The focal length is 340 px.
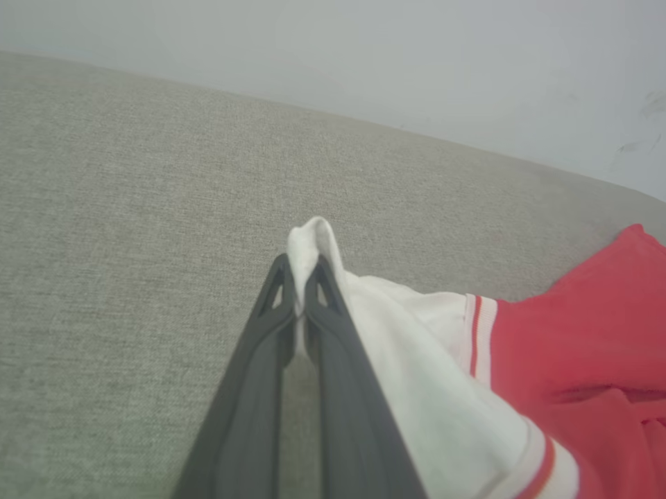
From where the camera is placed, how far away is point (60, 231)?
15.4 cm

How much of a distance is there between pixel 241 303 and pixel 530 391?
0.150 meters

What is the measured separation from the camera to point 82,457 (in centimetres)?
10.3

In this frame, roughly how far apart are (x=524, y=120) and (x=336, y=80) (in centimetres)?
35.6

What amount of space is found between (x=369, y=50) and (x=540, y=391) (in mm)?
487

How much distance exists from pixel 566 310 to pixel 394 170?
0.164m

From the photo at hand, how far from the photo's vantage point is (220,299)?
0.156 metres

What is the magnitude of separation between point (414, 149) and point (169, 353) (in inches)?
12.06

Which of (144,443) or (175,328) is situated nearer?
(144,443)

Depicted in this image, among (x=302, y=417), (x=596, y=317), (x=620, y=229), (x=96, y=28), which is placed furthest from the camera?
(x=96, y=28)

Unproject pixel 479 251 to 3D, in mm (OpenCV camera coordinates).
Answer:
(102, 1, 244)

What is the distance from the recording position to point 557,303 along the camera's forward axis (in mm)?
223

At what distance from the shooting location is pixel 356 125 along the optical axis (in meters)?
0.374

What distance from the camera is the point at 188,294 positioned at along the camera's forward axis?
153mm

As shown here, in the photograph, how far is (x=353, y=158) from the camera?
0.977ft

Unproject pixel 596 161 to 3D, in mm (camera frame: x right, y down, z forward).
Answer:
(539, -181, 707)

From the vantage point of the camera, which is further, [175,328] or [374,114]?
[374,114]

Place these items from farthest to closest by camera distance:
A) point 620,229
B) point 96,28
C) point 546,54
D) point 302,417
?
point 546,54 → point 96,28 → point 620,229 → point 302,417

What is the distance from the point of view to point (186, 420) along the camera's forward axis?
120 mm

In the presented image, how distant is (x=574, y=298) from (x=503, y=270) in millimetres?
48

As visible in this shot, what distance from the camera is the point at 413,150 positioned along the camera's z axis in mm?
352

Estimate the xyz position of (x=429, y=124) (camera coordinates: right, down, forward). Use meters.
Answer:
(0.168, -0.219, 0.594)

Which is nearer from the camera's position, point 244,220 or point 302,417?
point 302,417
